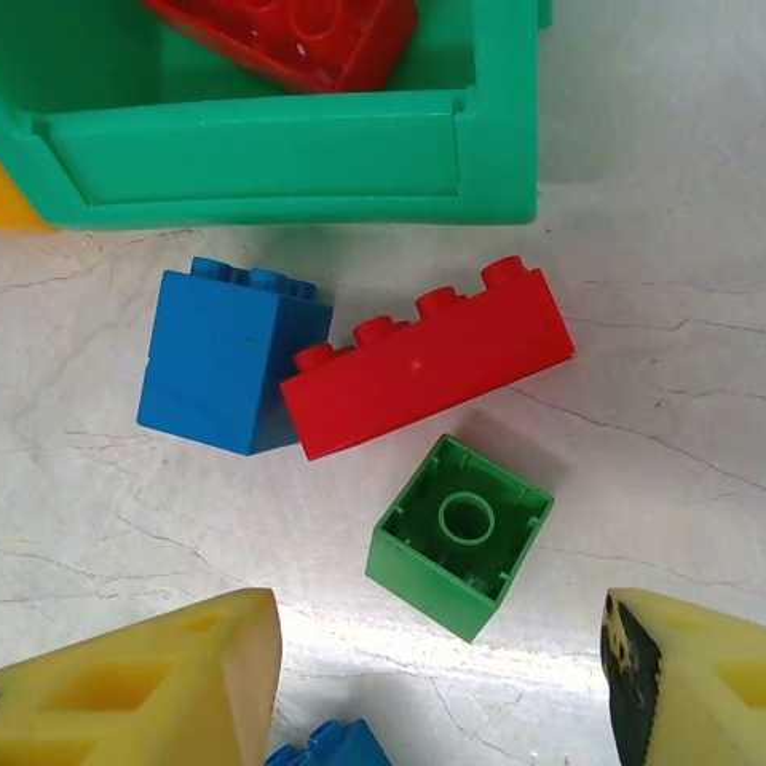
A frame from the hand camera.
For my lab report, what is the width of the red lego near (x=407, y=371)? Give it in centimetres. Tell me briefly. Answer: Roughly 2.0 cm.
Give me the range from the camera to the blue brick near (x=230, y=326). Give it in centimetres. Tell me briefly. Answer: Maybe 14.4 cm.
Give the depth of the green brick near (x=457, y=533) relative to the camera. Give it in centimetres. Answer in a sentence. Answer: The depth is 15.3 cm.
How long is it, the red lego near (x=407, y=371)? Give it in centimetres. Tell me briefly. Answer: About 6.3 cm, I think.
